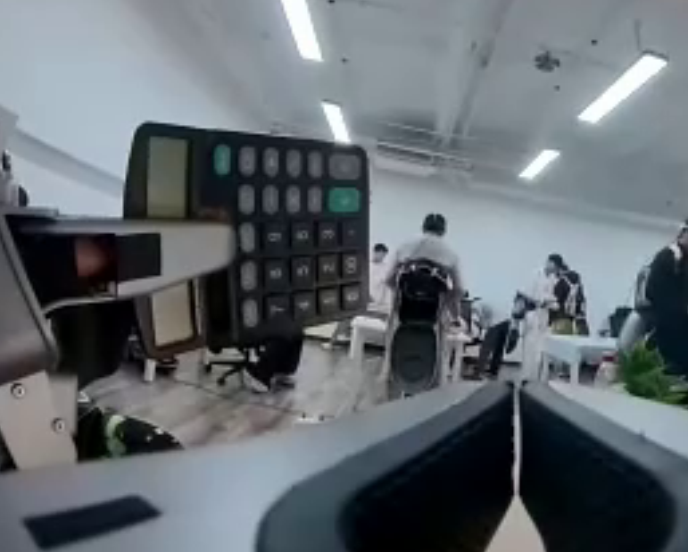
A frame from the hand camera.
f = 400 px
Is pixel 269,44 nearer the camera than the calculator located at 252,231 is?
nope
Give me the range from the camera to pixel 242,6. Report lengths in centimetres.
384.2
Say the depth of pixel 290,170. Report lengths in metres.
0.235
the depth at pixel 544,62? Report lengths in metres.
2.459
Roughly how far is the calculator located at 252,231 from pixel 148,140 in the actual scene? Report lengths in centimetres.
6.9
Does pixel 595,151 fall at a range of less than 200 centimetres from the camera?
nope
